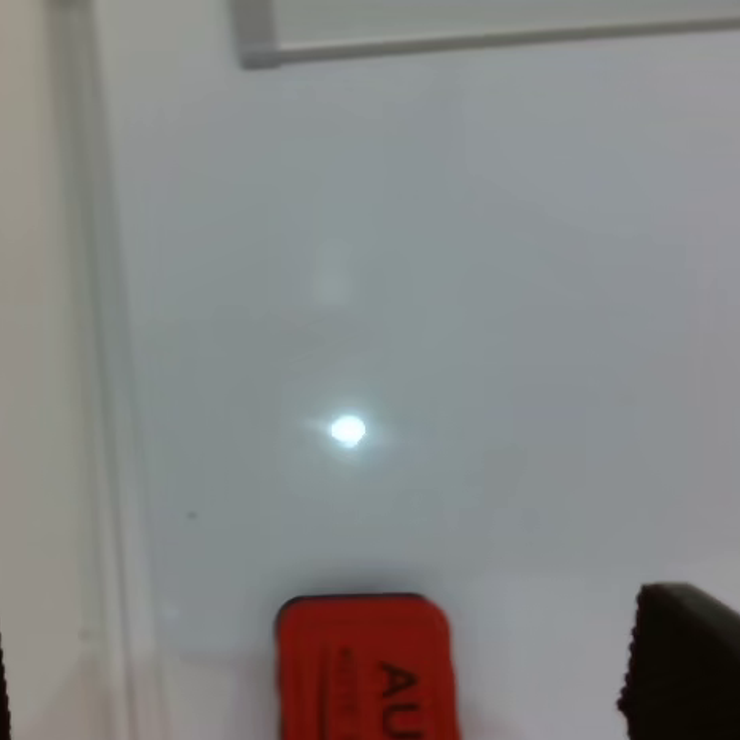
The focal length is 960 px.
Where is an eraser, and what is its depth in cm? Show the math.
Position in the image: (373, 680)
Edges: (277, 678), (454, 678)
Size in the image = 454 − 277 = 177 px
True size ≈ 5.4 cm
Depth = focal length × true size ÷ size in the image = 960 × 5.4 ÷ 177 = 29.3 cm
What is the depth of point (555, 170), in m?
0.32
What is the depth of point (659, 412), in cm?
31.2
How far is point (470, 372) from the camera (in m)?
0.31
